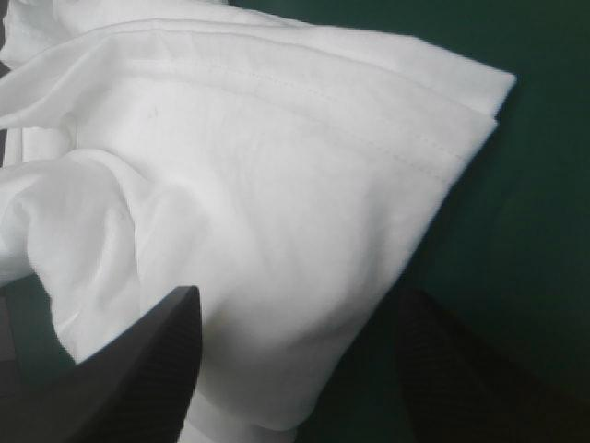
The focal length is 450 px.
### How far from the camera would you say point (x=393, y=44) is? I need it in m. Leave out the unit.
0.130

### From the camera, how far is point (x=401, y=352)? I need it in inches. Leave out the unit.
4.5

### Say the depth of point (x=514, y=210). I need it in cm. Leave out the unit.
11.8

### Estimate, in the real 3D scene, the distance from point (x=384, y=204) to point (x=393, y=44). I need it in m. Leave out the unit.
0.046

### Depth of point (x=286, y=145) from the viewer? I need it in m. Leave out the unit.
0.141

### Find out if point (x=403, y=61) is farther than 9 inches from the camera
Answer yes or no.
no

